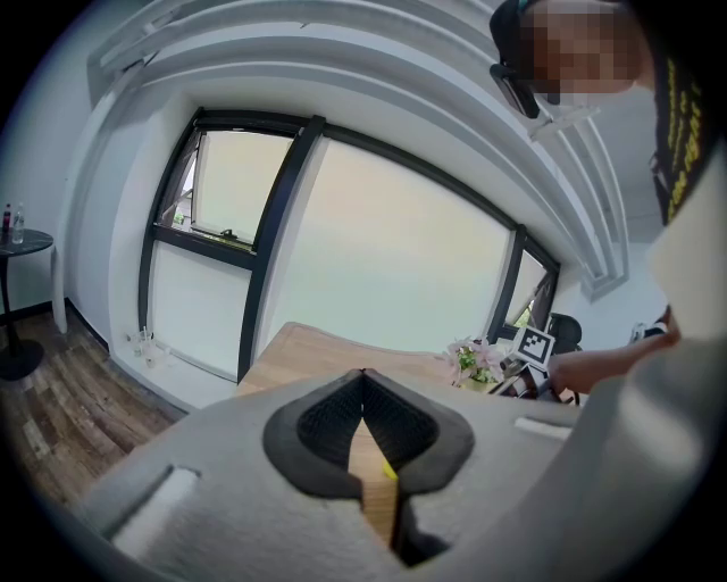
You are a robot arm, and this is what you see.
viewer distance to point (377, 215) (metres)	0.949
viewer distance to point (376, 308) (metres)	1.028
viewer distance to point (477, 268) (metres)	1.120
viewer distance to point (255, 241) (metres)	0.779
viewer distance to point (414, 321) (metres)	1.085
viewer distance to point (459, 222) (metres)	1.043
